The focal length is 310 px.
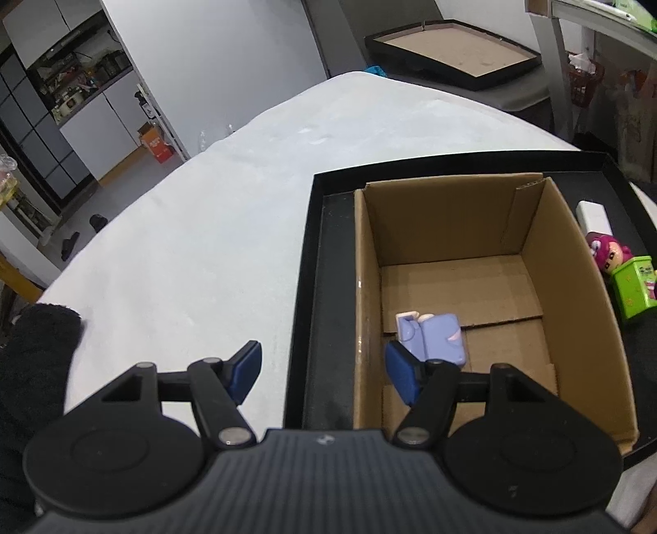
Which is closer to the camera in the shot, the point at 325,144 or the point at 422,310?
the point at 422,310

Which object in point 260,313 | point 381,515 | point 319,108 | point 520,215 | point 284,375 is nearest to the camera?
point 381,515

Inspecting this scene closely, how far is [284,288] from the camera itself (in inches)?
12.37

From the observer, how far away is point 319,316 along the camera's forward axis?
0.905 ft

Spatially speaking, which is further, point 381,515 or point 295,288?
point 295,288

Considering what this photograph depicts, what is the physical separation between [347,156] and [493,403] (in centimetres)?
41.3

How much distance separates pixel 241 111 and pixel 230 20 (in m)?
0.51

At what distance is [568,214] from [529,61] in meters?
0.71

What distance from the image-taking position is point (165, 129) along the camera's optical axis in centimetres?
142.1

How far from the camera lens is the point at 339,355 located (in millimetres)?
248

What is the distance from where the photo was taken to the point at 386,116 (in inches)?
18.28

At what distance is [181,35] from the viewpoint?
96.8 cm

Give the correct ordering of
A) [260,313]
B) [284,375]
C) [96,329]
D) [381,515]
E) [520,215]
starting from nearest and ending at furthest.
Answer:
[381,515]
[520,215]
[284,375]
[260,313]
[96,329]

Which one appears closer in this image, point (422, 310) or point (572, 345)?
point (572, 345)

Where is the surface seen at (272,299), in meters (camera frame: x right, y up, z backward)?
(-0.052, -0.027, -0.310)

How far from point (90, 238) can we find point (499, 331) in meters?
2.22

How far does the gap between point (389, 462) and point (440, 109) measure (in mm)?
528

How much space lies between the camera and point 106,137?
6.085ft

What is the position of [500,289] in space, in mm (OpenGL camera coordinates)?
(152, -14, -229)

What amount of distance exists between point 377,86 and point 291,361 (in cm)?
56.6

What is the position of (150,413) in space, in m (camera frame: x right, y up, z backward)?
(-0.042, -0.034, -0.060)

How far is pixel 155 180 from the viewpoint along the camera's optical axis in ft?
5.61

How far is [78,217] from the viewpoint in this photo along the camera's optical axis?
6.294 feet
